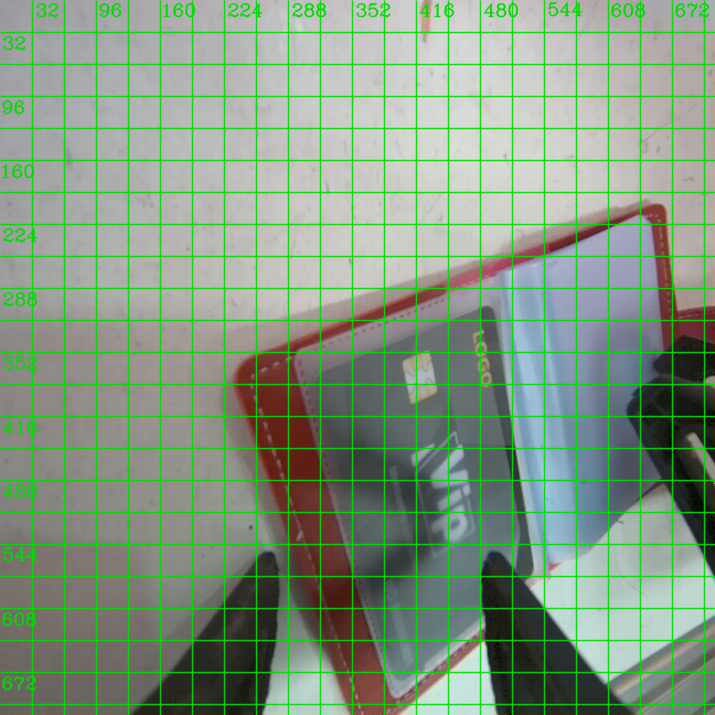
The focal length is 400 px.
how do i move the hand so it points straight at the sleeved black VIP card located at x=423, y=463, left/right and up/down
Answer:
right 12 mm; up 16 mm
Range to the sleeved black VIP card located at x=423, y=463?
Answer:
about 105 mm
